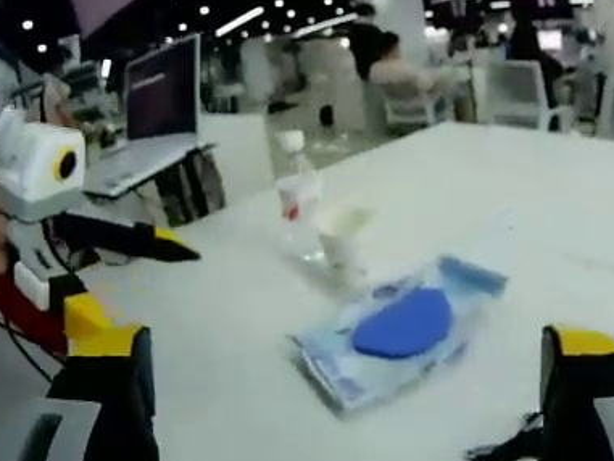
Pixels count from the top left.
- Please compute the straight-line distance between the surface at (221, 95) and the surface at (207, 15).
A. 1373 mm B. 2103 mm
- A.
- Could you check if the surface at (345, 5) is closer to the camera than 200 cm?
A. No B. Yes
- A.
